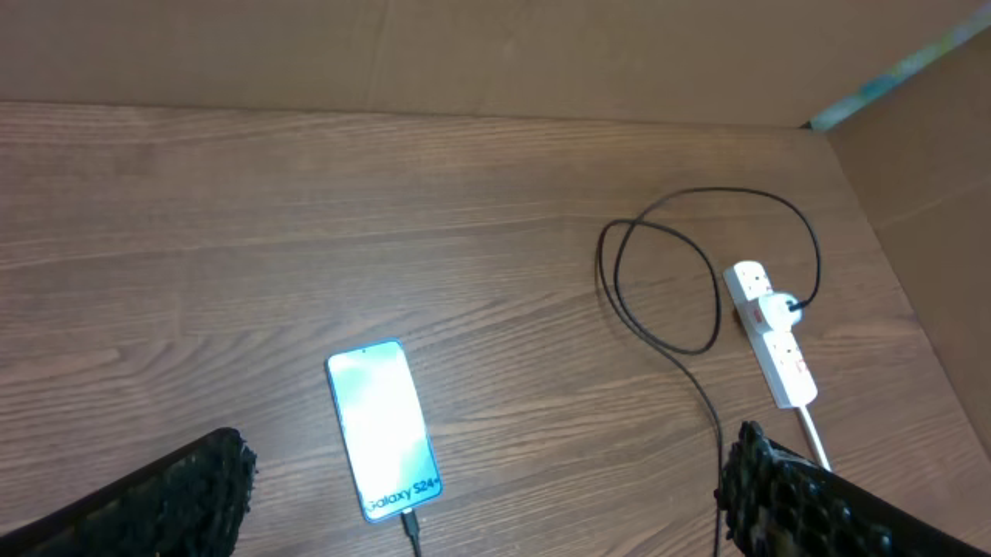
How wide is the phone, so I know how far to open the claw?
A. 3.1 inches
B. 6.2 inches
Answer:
A. 3.1 inches
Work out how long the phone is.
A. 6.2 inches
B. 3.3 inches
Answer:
A. 6.2 inches
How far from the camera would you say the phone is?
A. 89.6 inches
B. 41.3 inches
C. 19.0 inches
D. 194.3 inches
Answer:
C. 19.0 inches
